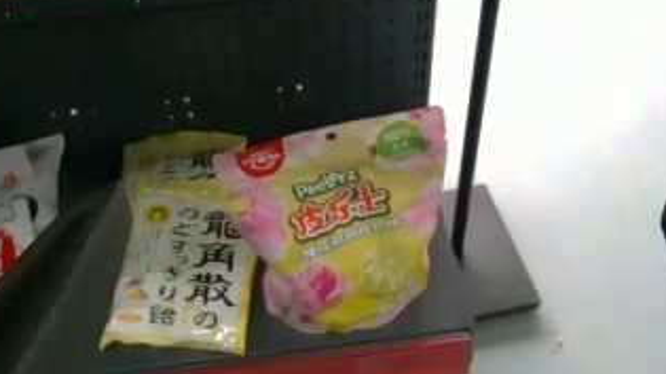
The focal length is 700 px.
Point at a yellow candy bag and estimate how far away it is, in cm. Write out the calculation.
Location: (335, 187)
Edge pixels: (254, 246), (439, 209)
Span in pixels = √((439 - 254)² + (246 - 209)²) = 189 px
Real span ≈ 15.2 cm
Depth = focal length · real span / span in pixels = 700 · 15.2 / 189 = 56.3 cm
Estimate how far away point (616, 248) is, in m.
1.326
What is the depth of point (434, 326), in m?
0.632
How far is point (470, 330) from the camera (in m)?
0.627
